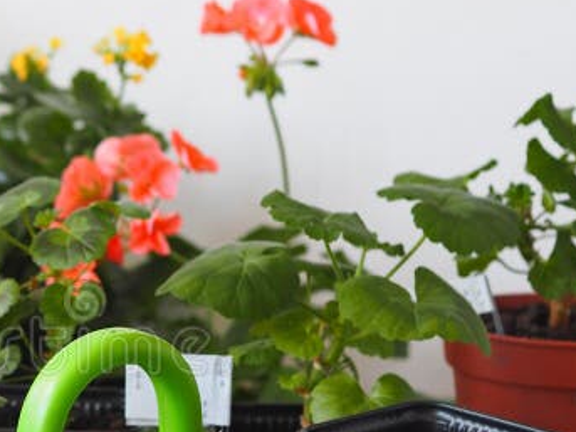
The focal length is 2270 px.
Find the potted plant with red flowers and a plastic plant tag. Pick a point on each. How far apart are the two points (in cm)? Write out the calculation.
Potted plant with red flowers: at (261, 421), depth ≈ 130.9 cm
Plastic plant tag: at (205, 380), depth ≈ 126.5 cm
Difference across the image ≈ 4.4 cm
Depth difference = 130.9 − 126.5 = 4.4 cm
Distance = √(difference across the image² + depth difference²) = √(4.4² + 4.4²) = 6.2 cm
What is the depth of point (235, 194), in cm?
155.5
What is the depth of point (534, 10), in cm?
149.2
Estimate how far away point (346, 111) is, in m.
1.53
